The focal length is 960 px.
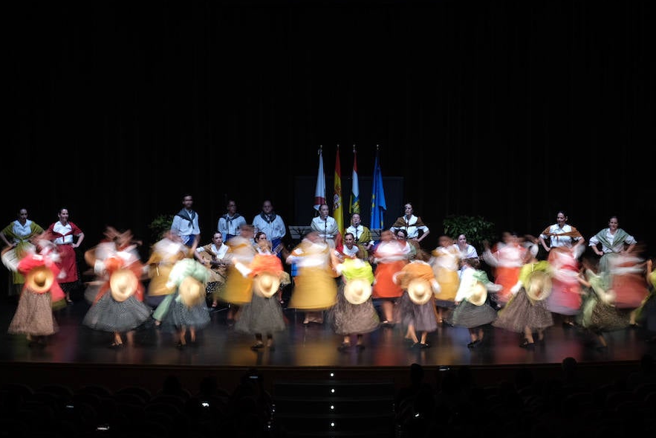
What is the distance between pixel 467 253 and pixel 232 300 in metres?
3.35

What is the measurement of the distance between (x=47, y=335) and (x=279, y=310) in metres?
3.15

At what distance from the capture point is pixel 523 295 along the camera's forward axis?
12.0 meters

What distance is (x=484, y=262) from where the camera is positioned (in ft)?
59.3

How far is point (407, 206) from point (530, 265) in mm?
3449

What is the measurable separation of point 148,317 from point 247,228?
66.8 inches

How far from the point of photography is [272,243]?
51.4ft

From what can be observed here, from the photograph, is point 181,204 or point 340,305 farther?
point 181,204

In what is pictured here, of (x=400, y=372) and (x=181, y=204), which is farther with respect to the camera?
(x=181, y=204)

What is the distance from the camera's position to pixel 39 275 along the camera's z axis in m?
11.9

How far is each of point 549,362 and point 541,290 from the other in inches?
40.5

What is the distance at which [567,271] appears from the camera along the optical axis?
40.0ft

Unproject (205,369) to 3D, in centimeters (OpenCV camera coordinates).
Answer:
(-138, 170, 1094)

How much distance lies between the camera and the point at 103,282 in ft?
39.3

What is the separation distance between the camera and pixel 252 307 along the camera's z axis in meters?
11.7

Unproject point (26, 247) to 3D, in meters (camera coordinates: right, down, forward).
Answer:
(-3.99, 0.37, 12.81)

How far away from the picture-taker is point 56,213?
18.0 metres

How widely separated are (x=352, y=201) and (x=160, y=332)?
5296mm

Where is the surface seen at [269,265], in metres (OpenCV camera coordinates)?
(-0.71, 0.56, 11.74)

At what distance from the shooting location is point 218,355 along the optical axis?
11582 mm
